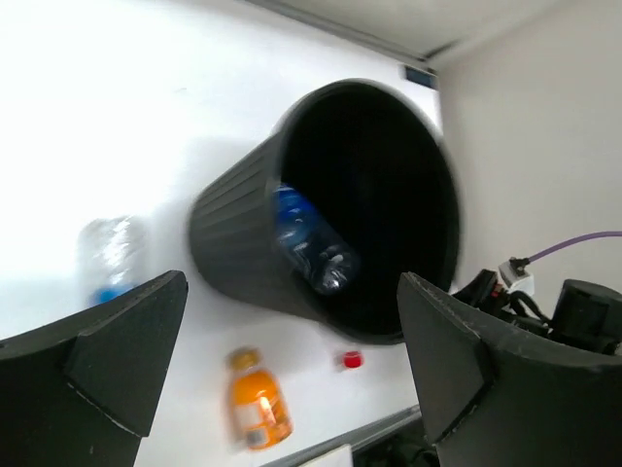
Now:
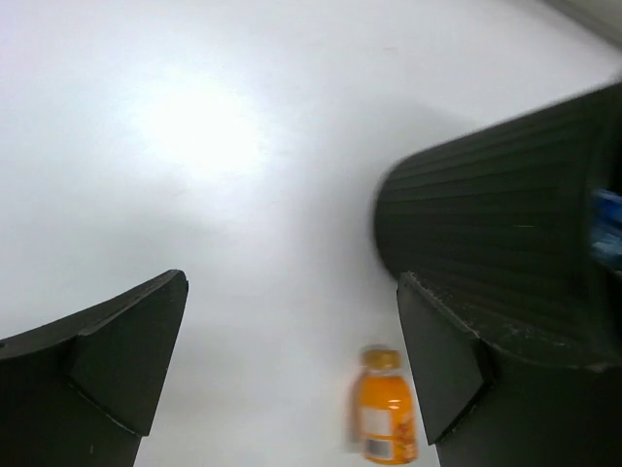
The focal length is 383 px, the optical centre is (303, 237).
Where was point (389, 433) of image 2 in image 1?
[261, 420]
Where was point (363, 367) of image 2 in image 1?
[231, 371]
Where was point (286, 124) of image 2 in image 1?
[97, 177]
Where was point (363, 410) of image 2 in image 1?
[238, 408]
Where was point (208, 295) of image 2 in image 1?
hidden
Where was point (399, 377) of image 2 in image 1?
[260, 371]
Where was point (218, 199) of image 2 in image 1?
[43, 263]
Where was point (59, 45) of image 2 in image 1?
out of view
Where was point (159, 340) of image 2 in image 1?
on the gripper
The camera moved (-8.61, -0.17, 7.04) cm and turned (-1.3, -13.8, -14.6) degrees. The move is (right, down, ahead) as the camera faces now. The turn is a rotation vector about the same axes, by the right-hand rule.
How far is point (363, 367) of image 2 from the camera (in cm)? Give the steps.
Match in image 1: (231, 371)
Lens distortion: small
Without the rotation = (231, 371) rotated by (1.3, 13.8, 14.6) degrees = (294, 348)
Parallax in x = 294 − 363 = -69 px
Pixels from centre = 294 − 303 = -9 px
Depth = (focal length × move right − pixels from centre × move ahead) ÷ parallax = (383 × (-8.61) − (-9) × 7.04) ÷ (-69) = (-3297.63 − (-63.36)) ÷ (-69) = -3234.27 ÷ (-69) = 46.9 cm
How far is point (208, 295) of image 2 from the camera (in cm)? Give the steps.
Match in image 1: hidden, so can't triangulate
Depth by eye ≈ 39.9 cm
